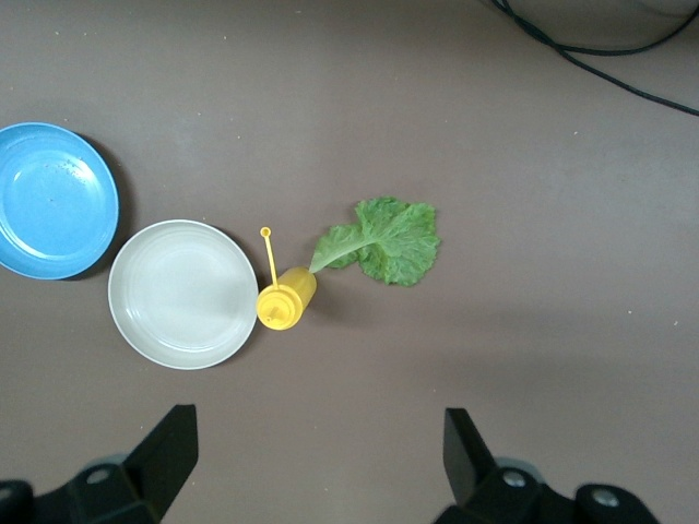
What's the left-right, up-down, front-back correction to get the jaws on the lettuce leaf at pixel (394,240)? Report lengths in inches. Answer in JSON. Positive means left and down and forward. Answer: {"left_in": -3, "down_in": -2, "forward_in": 15}
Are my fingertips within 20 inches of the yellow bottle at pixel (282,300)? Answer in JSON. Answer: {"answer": true}
